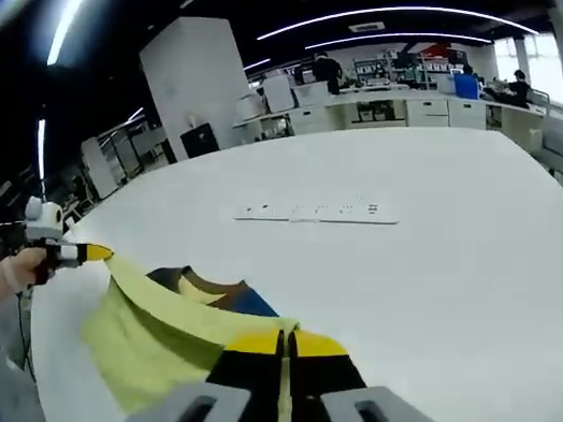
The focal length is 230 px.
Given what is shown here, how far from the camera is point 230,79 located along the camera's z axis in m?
2.709

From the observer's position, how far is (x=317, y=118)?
2062mm

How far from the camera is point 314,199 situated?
41.2 centimetres

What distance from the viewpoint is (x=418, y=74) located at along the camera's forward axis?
3828mm

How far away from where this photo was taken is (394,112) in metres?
3.851

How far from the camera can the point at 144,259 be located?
39.8 cm

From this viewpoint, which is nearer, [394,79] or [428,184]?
[428,184]

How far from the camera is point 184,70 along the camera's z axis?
2.253 meters

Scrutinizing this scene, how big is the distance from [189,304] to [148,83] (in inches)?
140.74

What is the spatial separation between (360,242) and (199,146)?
8.555ft

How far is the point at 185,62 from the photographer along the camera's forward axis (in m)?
2.196

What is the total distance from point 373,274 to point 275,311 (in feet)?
0.375

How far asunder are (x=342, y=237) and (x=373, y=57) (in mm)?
6446

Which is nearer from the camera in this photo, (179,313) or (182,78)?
(179,313)

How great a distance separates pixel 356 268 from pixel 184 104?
2990 millimetres

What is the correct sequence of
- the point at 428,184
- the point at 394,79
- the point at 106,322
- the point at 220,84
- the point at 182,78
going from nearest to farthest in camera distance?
the point at 106,322 < the point at 428,184 < the point at 182,78 < the point at 220,84 < the point at 394,79

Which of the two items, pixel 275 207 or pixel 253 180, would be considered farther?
pixel 253 180

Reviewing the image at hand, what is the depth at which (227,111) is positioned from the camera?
2686 millimetres

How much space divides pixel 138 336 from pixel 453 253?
0.393m

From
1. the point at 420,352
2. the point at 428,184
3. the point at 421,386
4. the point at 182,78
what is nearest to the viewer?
the point at 421,386

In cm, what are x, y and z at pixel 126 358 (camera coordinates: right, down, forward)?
(-18.6, 17.1, 17.9)

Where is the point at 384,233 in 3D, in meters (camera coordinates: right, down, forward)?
(0.138, 0.029, 0.281)

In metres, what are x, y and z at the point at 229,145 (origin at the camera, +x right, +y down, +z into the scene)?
(-0.661, -0.840, 2.759)
